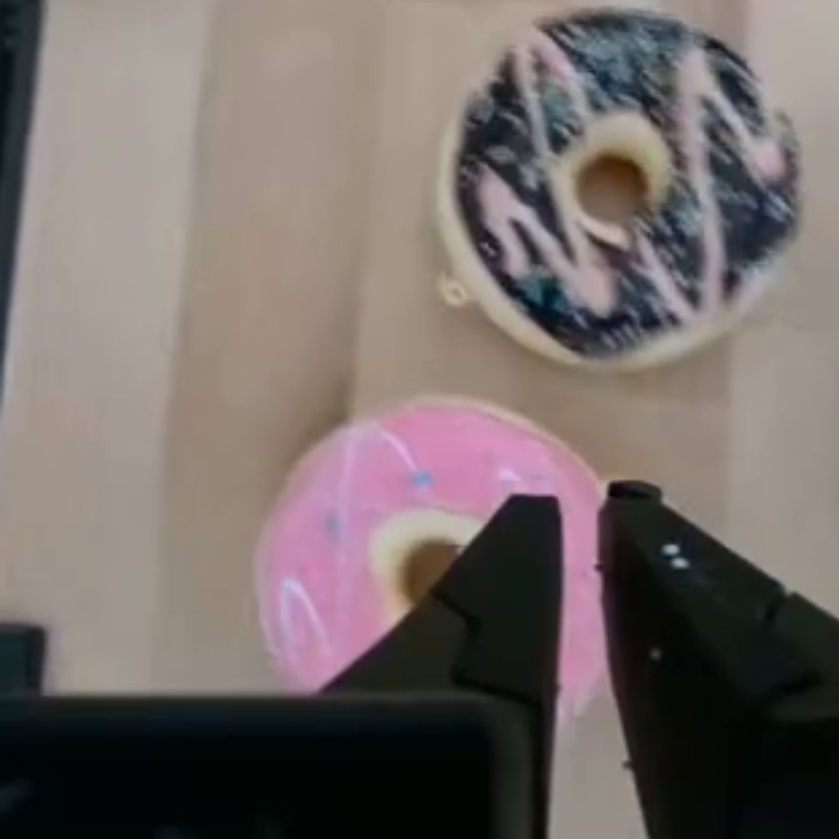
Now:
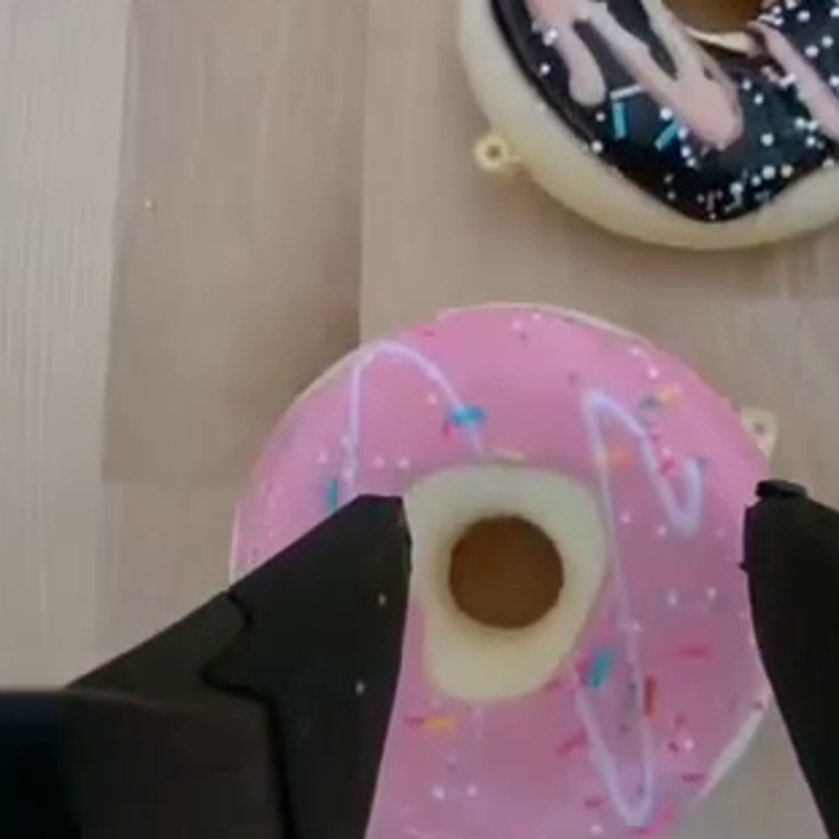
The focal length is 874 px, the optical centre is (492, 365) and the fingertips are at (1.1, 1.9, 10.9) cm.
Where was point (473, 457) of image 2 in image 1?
[423, 505]
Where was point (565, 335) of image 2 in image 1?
[489, 429]
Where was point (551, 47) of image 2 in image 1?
[493, 234]
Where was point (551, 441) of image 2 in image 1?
[472, 498]
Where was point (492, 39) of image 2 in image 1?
[455, 220]
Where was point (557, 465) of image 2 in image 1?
[474, 514]
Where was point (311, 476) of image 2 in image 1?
[317, 511]
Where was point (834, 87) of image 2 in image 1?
[678, 280]
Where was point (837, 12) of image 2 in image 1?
[685, 228]
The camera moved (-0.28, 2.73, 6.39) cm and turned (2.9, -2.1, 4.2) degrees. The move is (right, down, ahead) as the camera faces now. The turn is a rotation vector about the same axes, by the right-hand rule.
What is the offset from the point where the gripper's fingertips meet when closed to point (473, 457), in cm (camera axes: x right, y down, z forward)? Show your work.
Same point in image 1: (423, 505)
Lens distortion: small
Corrected for the turn = (423, 505) rotated by (-2.9, 2.1, -4.2) degrees = (467, 554)
Disparity in y = 554 - 457 = 97 px
Pixels from centre = 554 - 365 = 189 px
Depth = (focal length × move down - pixels from centre × move ahead) / disparity = (874 × 2.73 - 189 × 6.39) / 97 = (2386.02 - 1207.71) / 97 = 1178.31 / 97 = 12.1 cm
Right of the camera = (x - centre x) × depth / focal length = (473 - 492) × 12.1 / 874 = -0.3 cm
Down from the camera = (y - centre y) × depth / focal length = (457 - 365) × 12.1 / 874 = 1.3 cm
From the fingertips = (right, down, depth) - fingertips = (-0.3, 1.3, 12.1) - (1.1, 1.9, 10.9) = (-1.4, -0.6, 1.2) cm
Would closing now pinch that exact spot? maybe
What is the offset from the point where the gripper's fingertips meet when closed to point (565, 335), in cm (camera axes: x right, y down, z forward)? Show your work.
Same point in image 1: (489, 429)
Lens distortion: small
Corrected for the turn = (489, 429) rotated by (-2.9, 2.1, -4.2) degrees = (527, 473)
Disparity in y = 473 - 335 = 138 px
Pixels from centre = 473 - 365 = 108 px
Depth = (focal length × move down - pixels from centre × move ahead) / disparity = (874 × 2.73 - 108 × 6.39) / 138 = (2386.02 - 690.12) / 138 = 1695.9 / 138 = 12.3 cm
Right of the camera = (x - centre x) × depth / focal length = (565 - 492) × 12.3 / 874 = 1.0 cm
Down from the camera = (y - centre y) × depth / focal length = (335 - 365) × 12.3 / 874 = -0.4 cm
From the fingertips = (right, down, depth) - fingertips = (1.0, -0.4, 12.3) - (1.1, 1.9, 10.9) = (-0.1, -2.3, 1.4) cm
Would closing now pinch that exact spot? no
